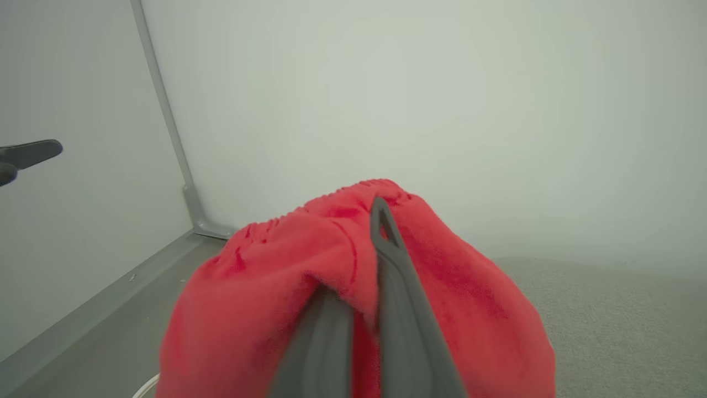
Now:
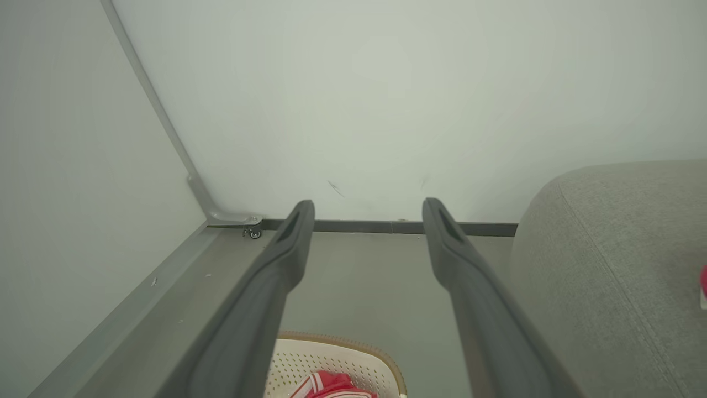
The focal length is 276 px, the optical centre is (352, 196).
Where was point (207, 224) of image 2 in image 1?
[193, 232]
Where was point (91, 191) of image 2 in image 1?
[93, 188]
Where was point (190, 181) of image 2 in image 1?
[185, 190]
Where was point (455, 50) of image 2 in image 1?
[429, 128]
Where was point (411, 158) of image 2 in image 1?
hidden
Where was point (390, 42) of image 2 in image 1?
[375, 111]
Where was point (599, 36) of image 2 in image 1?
[549, 140]
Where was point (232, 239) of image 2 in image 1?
[213, 249]
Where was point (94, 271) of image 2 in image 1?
[80, 260]
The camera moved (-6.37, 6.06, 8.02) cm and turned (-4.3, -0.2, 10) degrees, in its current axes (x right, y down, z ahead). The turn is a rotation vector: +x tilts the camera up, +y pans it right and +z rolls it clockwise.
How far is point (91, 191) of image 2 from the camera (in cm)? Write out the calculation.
In image 1: (93, 188)
Lens distortion: too large to triangulate
Estimated depth: about 65.6 cm
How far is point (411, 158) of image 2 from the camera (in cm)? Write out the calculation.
In image 1: hidden, so can't triangulate
Estimated depth: about 72.9 cm
